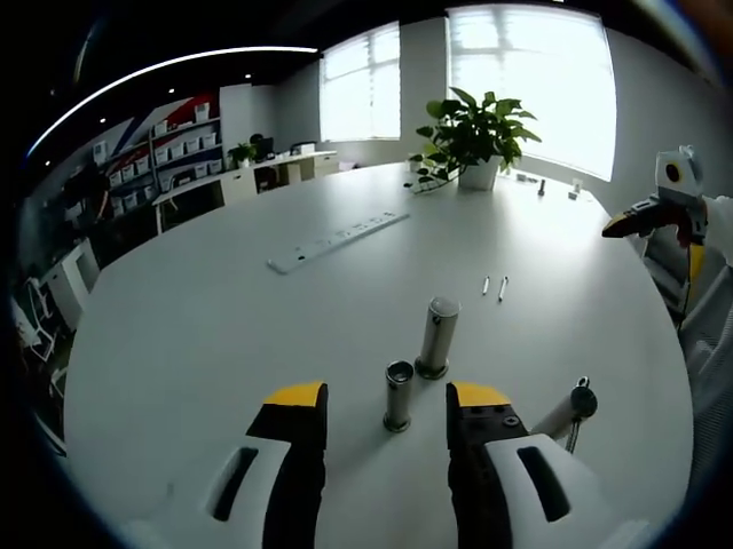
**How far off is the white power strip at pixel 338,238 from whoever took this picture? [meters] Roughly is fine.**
Roughly 0.39 m from the viewpoint.

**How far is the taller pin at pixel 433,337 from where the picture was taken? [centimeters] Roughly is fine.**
Looks like 15 cm.

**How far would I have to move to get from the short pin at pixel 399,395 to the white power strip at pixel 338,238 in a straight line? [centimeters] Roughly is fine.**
approx 32 cm

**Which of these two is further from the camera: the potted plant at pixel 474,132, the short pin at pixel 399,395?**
The potted plant, by depth.

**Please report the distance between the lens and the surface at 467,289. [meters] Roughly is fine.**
The surface at 467,289 sits about 0.27 m away.

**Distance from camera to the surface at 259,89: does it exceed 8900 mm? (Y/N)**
N

